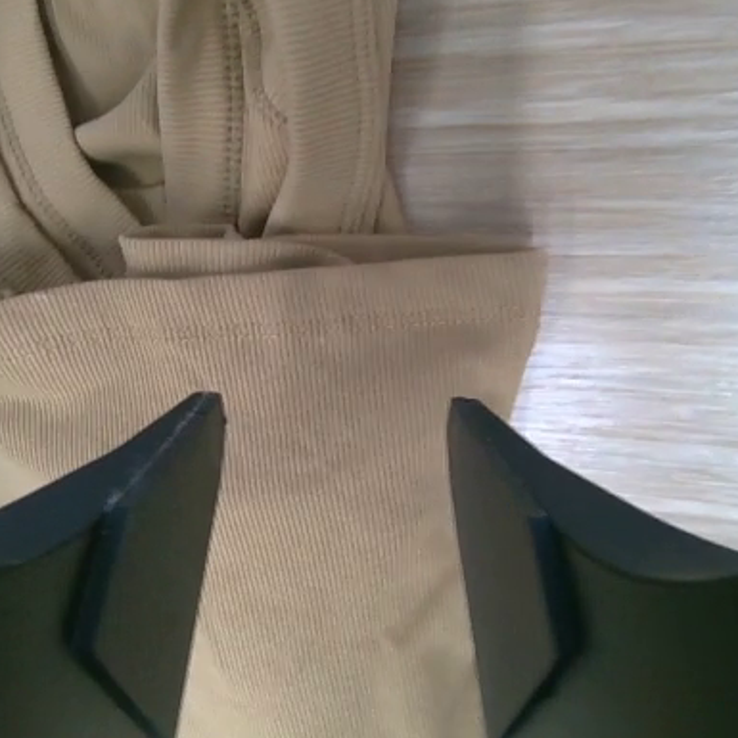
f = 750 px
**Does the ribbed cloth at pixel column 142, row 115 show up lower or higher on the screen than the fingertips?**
Higher.

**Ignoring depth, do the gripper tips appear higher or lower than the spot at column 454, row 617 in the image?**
Higher.

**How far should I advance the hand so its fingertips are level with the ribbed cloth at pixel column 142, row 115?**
3.5in.

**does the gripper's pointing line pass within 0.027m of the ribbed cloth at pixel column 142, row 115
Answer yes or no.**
No.

